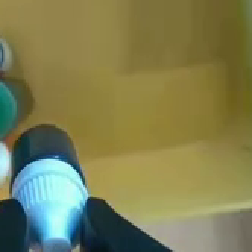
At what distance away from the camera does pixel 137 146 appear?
8.16 inches

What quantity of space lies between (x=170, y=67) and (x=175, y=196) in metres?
0.066

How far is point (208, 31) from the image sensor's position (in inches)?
8.12

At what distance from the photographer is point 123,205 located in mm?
156

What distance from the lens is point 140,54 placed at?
0.672 ft

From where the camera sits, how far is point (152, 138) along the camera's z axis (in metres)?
0.208

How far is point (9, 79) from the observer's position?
200 millimetres

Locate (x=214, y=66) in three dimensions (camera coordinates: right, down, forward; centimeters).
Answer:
(3.3, -2.3, 20.8)

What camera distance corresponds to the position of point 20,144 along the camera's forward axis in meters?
0.120

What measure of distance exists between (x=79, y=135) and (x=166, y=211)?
69 mm

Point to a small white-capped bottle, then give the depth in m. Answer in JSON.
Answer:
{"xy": [47, 195], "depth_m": 0.102}

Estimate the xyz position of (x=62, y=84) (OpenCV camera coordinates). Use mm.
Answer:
(-26, -17, 203)

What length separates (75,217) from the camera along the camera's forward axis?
10.1 cm

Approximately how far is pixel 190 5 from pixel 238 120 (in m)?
0.049
